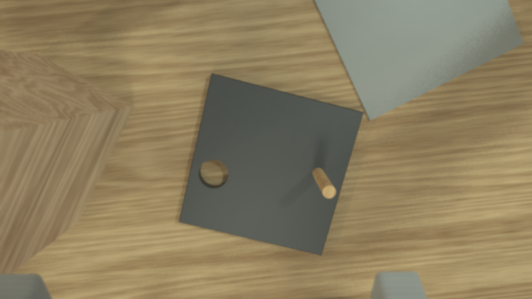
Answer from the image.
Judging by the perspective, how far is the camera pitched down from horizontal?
81 deg.
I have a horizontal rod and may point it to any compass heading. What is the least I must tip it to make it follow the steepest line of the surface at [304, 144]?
0 deg.
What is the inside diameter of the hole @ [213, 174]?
0.02 m.
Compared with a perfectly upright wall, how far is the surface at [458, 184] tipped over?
90 deg.
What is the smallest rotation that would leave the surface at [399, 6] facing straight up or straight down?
0 deg.
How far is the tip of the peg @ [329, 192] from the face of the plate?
0.05 m.
